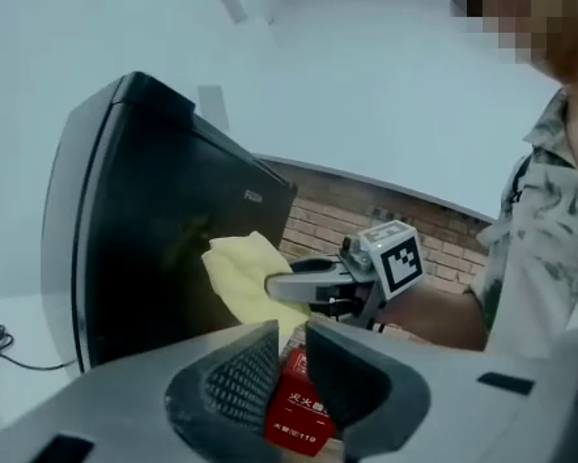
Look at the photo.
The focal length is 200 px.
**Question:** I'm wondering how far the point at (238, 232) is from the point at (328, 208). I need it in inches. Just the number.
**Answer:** 27.0

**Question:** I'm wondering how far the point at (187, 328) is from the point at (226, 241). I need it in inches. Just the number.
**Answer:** 6.9

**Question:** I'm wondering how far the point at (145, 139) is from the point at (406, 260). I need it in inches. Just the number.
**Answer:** 11.6

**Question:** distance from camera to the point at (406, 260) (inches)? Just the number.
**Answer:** 8.3

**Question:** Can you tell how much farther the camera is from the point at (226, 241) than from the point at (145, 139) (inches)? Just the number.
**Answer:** 2.7

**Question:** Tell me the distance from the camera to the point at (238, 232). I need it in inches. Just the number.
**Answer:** 12.6

